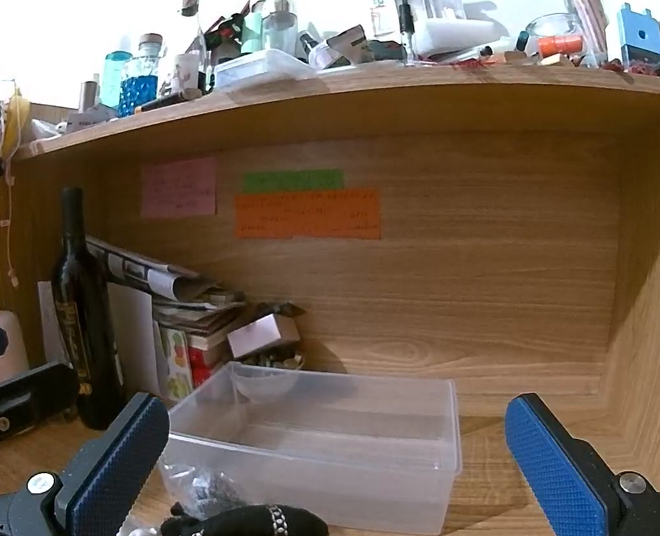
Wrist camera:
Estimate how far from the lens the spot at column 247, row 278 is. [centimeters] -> The spot at column 247, row 278 sits about 57.5 centimeters away.
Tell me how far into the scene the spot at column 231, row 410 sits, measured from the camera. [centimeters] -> Its depth is about 43.5 centimeters.
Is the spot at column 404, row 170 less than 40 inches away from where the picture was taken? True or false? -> true
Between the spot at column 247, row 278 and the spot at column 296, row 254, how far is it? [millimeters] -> Close to 85 millimeters.
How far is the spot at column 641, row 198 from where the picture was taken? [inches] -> Somewhere near 13.5 inches.
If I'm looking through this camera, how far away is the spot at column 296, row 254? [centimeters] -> I'd say 54.8 centimeters.
